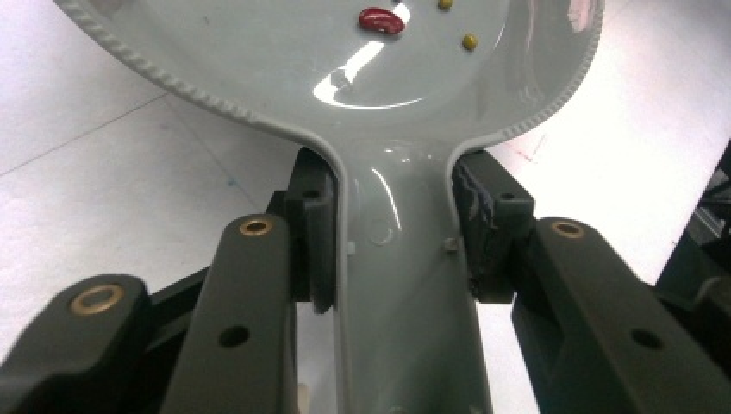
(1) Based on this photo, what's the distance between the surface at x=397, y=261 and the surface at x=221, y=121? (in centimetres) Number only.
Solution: 9.8
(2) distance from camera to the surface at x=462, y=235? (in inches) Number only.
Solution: 3.4
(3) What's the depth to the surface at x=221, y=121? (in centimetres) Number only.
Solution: 14.4
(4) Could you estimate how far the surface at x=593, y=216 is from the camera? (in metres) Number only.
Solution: 0.183
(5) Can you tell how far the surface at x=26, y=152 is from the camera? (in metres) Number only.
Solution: 0.119
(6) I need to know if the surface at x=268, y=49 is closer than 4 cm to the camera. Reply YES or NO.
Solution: NO.
